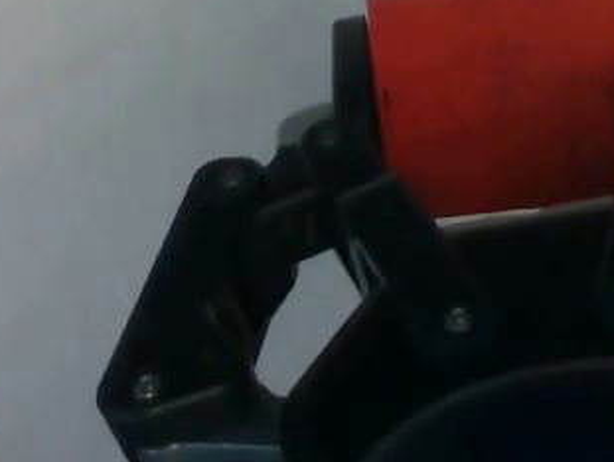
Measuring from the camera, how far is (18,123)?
17.01 inches

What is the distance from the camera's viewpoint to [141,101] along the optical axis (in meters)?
0.430

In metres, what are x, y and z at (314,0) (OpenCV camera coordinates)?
(0.003, -0.080, 0.414)

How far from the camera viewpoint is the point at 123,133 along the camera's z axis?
1.431ft

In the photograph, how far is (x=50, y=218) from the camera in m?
0.452

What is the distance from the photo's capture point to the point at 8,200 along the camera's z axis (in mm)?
447

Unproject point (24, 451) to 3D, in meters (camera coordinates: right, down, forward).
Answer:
(-0.117, 0.091, 0.507)

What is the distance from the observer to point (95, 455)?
511 mm

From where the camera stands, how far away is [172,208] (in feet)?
1.485

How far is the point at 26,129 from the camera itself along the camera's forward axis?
434 mm
